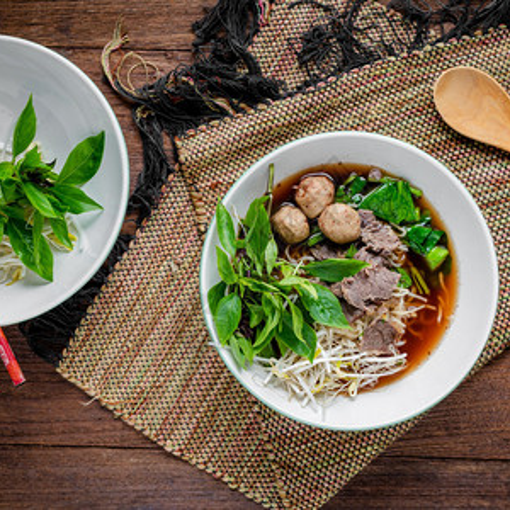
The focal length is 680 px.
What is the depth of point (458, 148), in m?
0.486
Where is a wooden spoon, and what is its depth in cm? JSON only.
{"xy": [507, 128], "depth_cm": 48.0}
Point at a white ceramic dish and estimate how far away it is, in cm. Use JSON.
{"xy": [466, 264], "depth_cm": 46.1}
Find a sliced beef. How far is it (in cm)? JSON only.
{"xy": [369, 286], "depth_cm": 45.0}
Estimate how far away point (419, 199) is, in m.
0.470
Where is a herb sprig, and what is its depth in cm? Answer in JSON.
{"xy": [26, 196], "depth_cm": 43.4}
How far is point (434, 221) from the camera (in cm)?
47.1
